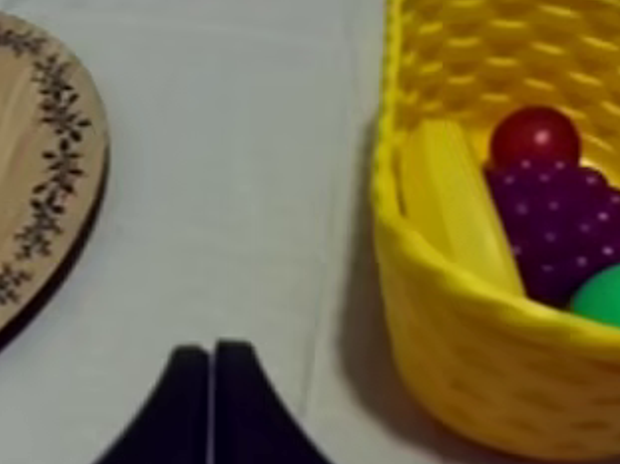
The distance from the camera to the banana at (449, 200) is 28.5 centimeters.
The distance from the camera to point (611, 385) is 22.0 centimeters.
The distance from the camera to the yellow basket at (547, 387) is 23.1 centimeters.
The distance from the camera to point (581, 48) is 37.0 centimeters.
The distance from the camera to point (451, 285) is 21.5 centimeters.
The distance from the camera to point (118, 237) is 34.0 centimeters.
